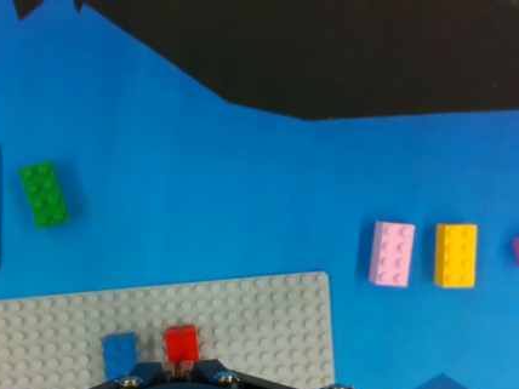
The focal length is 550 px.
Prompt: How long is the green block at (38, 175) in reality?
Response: Maybe 0.03 m.

